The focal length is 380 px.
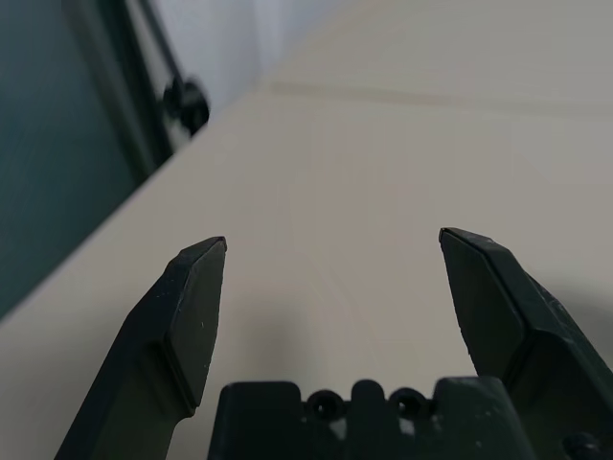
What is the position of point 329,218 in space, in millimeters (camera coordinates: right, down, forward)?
(17, -11, 282)

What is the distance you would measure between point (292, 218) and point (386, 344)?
0.399 ft

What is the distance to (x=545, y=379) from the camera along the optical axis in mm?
75

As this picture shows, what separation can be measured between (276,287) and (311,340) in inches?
1.70

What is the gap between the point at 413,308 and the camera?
0.216m

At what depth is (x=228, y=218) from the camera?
285 millimetres

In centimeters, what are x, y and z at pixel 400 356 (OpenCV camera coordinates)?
(4.8, 6.3, 19.3)

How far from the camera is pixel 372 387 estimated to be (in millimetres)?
63

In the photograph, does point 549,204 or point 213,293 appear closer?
point 213,293

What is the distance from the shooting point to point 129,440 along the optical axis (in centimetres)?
6.8

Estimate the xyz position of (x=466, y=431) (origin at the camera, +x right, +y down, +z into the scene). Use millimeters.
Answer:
(24, 30, 56)

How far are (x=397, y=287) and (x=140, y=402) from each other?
7.04 inches

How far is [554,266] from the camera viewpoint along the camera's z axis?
0.794ft

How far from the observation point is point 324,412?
0.207 ft

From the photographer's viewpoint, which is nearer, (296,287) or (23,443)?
(23,443)

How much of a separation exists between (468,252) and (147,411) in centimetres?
8.7

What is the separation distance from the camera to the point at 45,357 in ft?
0.639

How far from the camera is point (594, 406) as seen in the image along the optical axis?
64mm

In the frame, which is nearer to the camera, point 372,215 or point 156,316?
point 156,316

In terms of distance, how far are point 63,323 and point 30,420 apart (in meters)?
0.056

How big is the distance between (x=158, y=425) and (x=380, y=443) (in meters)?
0.049

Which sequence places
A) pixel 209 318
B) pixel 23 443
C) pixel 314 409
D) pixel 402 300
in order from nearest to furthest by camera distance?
pixel 314 409, pixel 209 318, pixel 23 443, pixel 402 300

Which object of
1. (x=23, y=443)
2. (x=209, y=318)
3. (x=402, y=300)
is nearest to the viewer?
(x=209, y=318)
